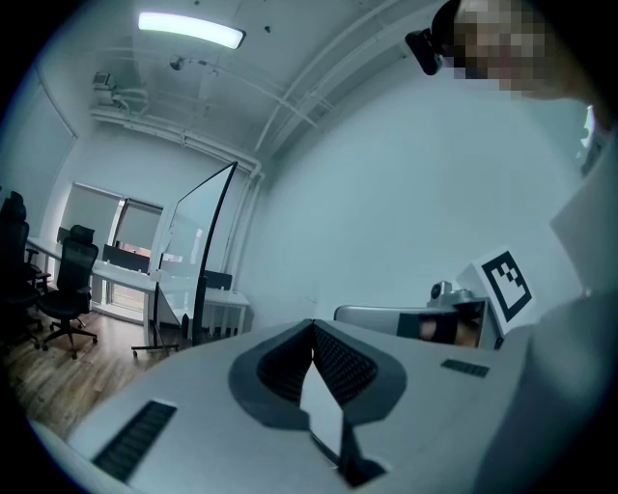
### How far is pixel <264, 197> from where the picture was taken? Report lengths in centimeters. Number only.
255

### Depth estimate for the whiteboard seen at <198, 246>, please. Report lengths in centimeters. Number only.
57

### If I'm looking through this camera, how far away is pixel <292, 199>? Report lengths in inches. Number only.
66

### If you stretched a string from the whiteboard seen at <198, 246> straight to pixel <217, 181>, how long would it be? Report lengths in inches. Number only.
14

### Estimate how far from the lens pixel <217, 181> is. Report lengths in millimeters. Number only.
645

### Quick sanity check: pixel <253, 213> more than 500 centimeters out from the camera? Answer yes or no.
No

